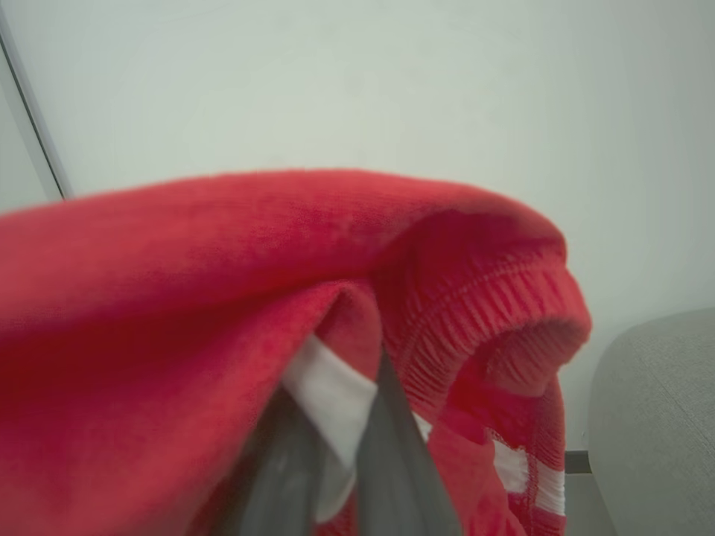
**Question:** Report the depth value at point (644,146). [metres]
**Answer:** about 0.464m

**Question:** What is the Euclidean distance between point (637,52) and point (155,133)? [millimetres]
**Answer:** about 711mm

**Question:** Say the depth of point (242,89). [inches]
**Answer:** about 22.5in

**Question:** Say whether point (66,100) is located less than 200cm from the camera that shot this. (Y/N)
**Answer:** Y

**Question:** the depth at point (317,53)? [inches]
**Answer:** about 20.8in

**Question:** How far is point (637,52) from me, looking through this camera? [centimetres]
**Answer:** about 43.6cm

